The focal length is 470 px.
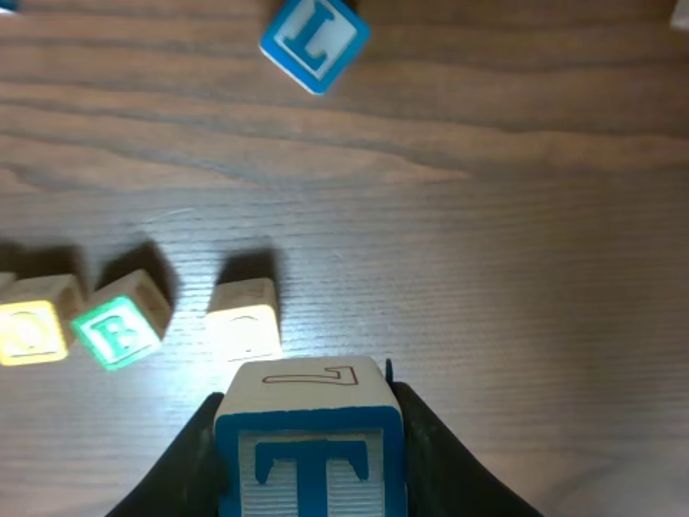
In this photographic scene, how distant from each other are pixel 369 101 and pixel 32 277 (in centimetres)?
18.1

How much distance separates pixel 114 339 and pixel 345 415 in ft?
0.52

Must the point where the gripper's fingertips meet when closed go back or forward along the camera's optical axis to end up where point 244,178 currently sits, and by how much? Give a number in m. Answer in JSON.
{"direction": "forward", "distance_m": 0.116}

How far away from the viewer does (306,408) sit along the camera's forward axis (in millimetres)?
75

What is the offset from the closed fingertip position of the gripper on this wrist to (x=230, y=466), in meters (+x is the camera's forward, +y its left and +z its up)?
(-0.021, 0.009, 0.001)

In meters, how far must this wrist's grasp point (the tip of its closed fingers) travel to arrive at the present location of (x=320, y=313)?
0.14

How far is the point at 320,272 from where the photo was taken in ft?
0.76

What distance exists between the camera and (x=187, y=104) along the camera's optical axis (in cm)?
19.6

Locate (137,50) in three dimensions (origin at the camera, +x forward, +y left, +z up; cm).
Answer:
(18.6, 8.7, 8.7)

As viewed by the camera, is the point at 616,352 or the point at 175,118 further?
the point at 616,352

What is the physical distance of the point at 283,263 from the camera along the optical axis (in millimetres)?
228

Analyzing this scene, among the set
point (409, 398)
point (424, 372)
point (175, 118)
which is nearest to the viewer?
point (409, 398)

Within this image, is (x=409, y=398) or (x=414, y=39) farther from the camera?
(x=414, y=39)

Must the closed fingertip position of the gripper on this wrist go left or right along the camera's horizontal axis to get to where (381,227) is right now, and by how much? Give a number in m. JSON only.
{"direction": "right", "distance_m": 0.027}

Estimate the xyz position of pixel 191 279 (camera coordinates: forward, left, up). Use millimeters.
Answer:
(223, 76, -10)

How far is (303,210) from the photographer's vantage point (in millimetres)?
220

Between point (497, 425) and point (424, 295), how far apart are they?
98 millimetres

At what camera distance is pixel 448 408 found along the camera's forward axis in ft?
0.89

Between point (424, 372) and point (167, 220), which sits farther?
point (424, 372)

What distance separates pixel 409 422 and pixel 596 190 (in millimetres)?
204

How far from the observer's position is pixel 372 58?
201 millimetres

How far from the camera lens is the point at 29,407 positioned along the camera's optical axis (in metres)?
0.23

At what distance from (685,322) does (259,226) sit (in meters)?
0.24

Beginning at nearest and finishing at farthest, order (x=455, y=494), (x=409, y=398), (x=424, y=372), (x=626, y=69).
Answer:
(x=455, y=494) → (x=409, y=398) → (x=626, y=69) → (x=424, y=372)

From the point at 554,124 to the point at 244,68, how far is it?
0.469 ft

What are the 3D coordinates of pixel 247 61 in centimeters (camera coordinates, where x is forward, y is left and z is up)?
(19.4, 4.1, 8.4)

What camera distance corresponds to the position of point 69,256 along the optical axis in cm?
21.1
